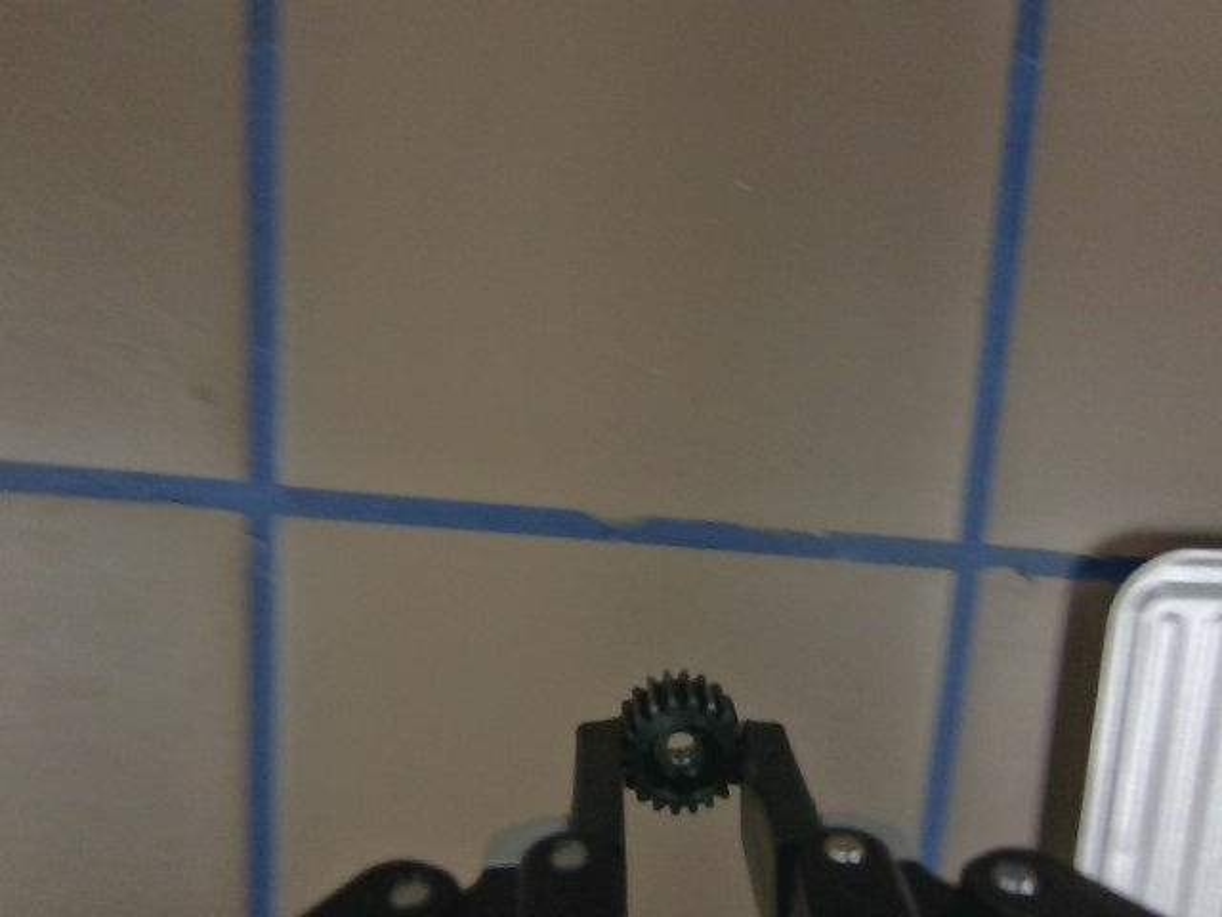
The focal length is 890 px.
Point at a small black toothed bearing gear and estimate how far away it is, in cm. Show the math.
Position in the image: (680, 728)
Edge pixels: (680, 672), (686, 810)
Size in the image = sqrt((686 - 680)**2 + (810 - 672)**2) = 138 px
Physical size ~ 2.3 cm
Distance = focal length * physical size / size in the image = 890 * 2.3 / 138 = 14.8 cm
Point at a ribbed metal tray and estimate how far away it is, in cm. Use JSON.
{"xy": [1156, 736], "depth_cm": 33.2}
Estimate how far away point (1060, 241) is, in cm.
30.0
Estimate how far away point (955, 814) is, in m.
0.332
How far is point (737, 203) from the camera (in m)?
0.291
